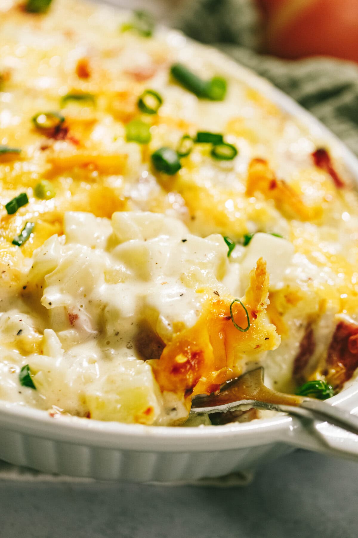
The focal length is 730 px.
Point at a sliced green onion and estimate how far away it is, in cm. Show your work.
Position in the image: (199, 83)
Edge pixels: (170, 70), (224, 94)
Size in pixels = sqrt((224 - 170)^2 + (94 - 70)^2) = 59 px
Real size: about 3.2 cm
Distance from the camera = focal length * real size / size in pixels = 730 * 3.2 / 59 = 39.6 cm
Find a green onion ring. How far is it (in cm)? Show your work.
Position in the image: (48, 120)
Edge pixels: (32, 121), (63, 119)
Size in pixels = sqrt((63 - 32)^2 + (121 - 119)^2) = 31 px
Real size: about 1.4 cm
Distance from the camera = focal length * real size / size in pixels = 730 * 1.4 / 31 = 33.0 cm
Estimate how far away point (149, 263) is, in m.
0.275
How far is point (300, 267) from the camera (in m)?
0.302
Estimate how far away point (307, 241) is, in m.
0.319
